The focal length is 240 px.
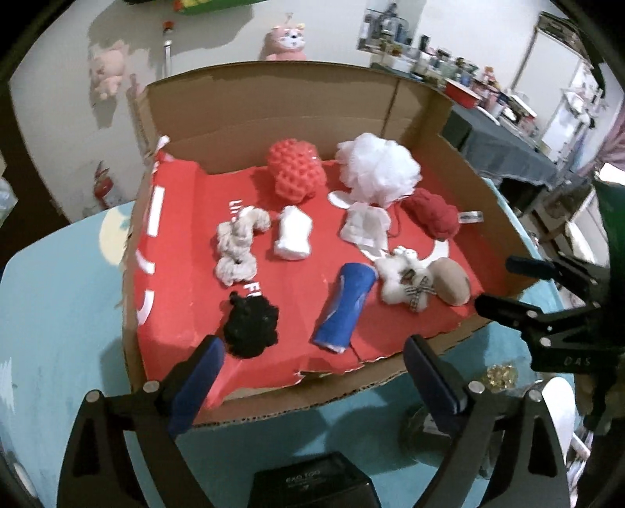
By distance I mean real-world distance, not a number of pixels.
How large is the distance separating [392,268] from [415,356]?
125mm

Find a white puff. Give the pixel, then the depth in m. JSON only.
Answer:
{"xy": [378, 166], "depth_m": 0.225}

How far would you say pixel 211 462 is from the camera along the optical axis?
0.401 feet

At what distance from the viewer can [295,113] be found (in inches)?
8.78

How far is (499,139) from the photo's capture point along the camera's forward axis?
549 millimetres

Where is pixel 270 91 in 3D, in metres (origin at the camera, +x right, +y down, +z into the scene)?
(-0.044, -0.183, 0.192)

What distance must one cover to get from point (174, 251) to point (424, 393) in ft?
0.65

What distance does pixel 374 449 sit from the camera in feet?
0.47

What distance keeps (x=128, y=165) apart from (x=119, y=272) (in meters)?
1.13

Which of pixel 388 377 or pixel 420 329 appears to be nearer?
pixel 388 377

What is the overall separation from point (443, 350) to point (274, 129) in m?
0.27

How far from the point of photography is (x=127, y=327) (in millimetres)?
105

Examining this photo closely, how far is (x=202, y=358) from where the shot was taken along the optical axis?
85 mm

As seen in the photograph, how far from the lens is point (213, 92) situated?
17.0cm

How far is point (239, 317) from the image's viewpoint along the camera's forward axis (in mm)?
150

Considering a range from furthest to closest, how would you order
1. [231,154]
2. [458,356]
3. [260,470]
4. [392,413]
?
[231,154], [458,356], [392,413], [260,470]

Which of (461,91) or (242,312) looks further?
(461,91)

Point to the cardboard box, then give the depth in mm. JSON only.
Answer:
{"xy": [449, 156], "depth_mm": 254}

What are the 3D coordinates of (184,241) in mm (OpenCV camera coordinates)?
(-110, -26, 185)
